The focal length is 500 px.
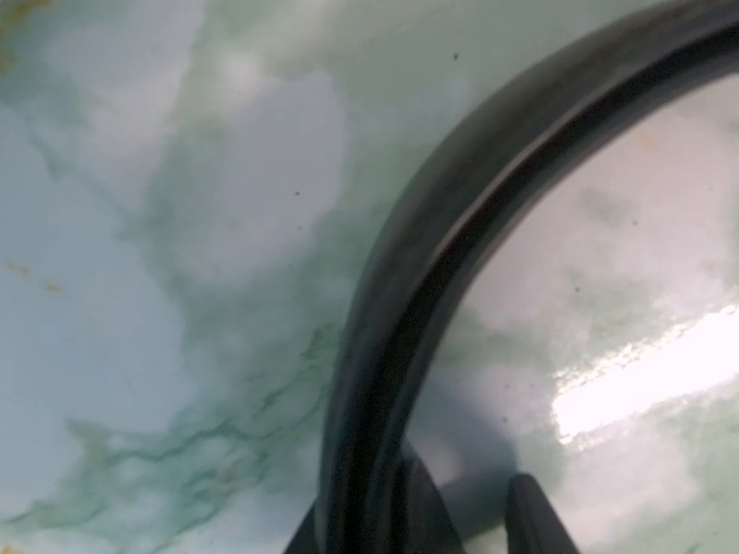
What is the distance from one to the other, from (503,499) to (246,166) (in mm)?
76

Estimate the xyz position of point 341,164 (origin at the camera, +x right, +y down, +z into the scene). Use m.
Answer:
(-0.004, -0.018, 0.083)

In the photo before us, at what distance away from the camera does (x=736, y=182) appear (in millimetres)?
79

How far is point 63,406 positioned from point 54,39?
6.1 centimetres

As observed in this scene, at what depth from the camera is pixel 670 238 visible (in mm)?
83

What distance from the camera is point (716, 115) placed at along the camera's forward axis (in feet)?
0.251

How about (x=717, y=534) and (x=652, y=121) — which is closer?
(x=652, y=121)

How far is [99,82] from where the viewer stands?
8.3 centimetres

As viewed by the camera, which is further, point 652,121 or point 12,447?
point 12,447

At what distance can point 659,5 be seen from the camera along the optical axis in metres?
0.072

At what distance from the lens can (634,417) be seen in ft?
0.304

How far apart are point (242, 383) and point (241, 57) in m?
0.054

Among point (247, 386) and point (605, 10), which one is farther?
point (247, 386)

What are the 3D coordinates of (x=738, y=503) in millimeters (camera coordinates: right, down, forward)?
(73, 41, 97)

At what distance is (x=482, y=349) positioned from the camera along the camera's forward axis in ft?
0.299

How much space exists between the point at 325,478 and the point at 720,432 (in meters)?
0.074

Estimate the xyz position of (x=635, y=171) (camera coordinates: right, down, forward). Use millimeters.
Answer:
(45, -17, 80)

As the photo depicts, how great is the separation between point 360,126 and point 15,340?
71mm

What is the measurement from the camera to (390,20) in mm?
76

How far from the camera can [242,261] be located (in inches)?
3.52

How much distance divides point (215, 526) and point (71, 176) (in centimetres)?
6.6
